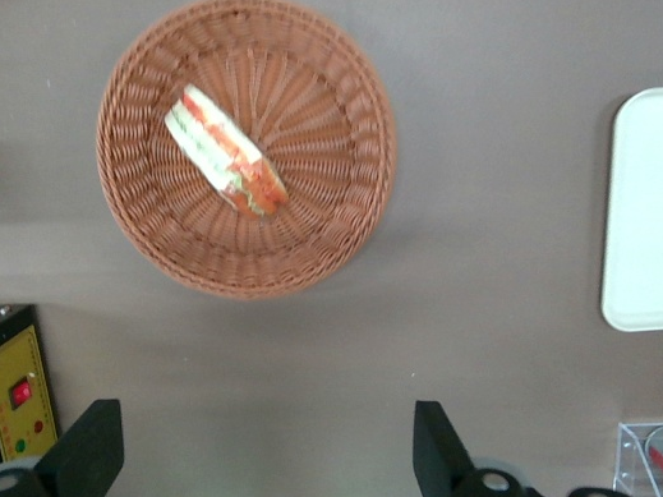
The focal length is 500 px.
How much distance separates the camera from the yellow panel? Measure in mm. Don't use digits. five hundred twenty-five millimetres
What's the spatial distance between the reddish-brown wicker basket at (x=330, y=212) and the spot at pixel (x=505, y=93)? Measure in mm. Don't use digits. two hundred twenty-one millimetres
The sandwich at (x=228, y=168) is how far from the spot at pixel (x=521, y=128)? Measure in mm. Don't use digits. three hundred eighteen millimetres
